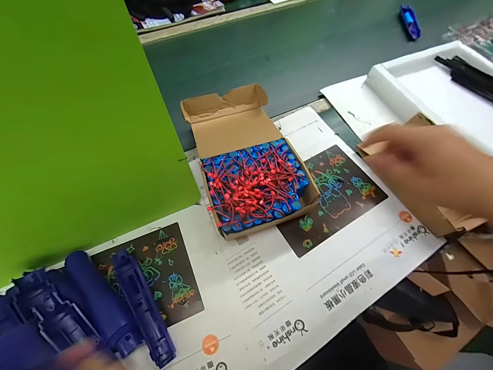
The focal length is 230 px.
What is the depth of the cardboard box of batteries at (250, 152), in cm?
42.8
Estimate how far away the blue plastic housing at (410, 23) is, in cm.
71.0
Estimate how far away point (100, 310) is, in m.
0.307
